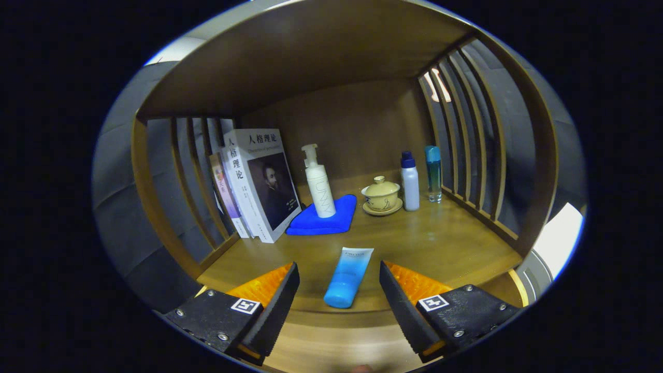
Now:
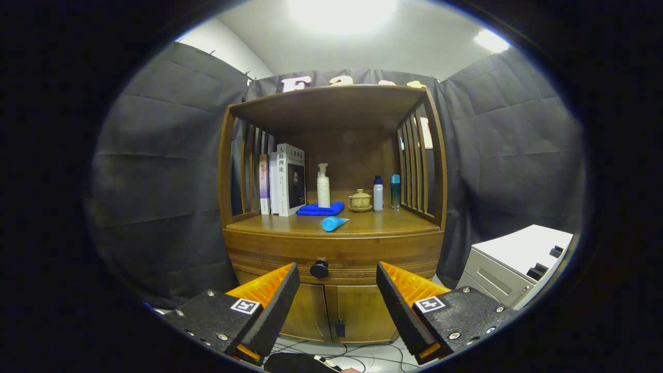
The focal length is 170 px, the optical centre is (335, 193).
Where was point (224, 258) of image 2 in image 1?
hidden
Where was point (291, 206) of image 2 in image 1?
[274, 225]
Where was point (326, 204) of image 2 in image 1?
[329, 209]
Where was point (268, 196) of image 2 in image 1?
[238, 214]
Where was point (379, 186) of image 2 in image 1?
[411, 171]
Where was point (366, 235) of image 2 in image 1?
hidden
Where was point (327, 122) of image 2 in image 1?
[299, 76]
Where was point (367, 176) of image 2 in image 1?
[385, 151]
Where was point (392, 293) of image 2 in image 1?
on the gripper
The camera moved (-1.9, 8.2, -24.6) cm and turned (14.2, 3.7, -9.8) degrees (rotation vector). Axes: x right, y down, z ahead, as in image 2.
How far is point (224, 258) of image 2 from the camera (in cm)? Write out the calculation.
Same point in image 1: hidden, so can't triangulate
Estimated depth ≈ 83.0 cm
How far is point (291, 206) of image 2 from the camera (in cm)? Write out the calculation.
Same point in image 1: (274, 225)
Lens distortion: too large to triangulate
Estimated depth ≈ 54.5 cm
